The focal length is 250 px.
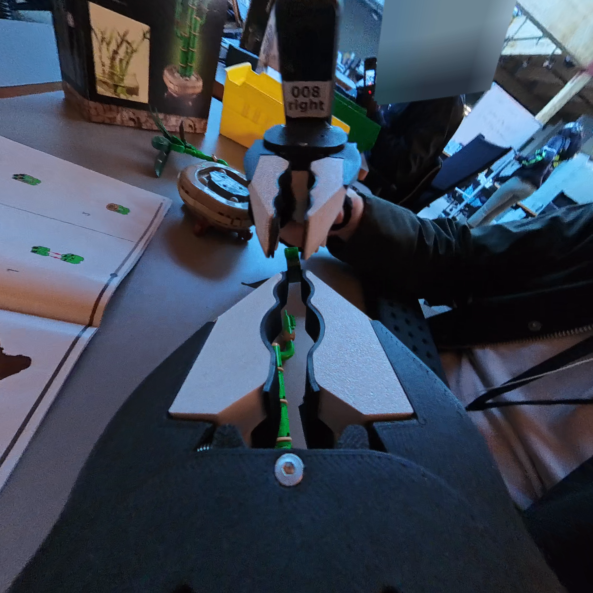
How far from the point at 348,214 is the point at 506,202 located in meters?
3.66

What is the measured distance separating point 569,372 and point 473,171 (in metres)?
1.08

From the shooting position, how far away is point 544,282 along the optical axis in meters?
0.33

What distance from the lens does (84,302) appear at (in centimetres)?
17.8

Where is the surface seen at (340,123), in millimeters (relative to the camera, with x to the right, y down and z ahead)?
(113, -442, 637)

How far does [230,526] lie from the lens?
0.04 m

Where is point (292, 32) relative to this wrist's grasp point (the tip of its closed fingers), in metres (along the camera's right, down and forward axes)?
(-0.002, -0.169, 0.020)

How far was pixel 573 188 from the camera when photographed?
4484mm

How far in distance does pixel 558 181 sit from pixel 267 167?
6.92 metres

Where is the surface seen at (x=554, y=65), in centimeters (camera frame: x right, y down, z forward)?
(484.8, -433.8, 467.4)

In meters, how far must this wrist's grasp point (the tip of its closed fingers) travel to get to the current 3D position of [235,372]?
0.09

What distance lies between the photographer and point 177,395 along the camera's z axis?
0.226 feet

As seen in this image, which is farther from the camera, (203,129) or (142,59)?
(203,129)

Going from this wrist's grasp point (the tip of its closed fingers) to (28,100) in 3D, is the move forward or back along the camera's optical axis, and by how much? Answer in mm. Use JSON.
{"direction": "forward", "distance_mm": 154}

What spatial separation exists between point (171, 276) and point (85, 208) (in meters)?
0.11

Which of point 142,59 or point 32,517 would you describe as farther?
point 142,59

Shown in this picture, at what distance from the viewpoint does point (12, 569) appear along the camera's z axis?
108 millimetres

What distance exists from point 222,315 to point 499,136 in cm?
445.8

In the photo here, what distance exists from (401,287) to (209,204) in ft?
0.96

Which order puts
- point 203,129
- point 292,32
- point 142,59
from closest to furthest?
point 292,32, point 142,59, point 203,129

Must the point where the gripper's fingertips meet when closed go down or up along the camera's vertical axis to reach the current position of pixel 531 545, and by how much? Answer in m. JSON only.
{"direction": "down", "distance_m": 0.058}

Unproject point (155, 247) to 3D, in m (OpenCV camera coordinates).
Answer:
(-0.144, -0.050, 0.253)

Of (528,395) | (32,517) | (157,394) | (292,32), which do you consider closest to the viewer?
(157,394)

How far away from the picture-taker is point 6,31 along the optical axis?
15.19 inches

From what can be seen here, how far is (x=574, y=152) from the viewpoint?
379.6cm

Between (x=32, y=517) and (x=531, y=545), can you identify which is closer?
(x=531, y=545)

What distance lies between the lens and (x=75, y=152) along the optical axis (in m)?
0.29
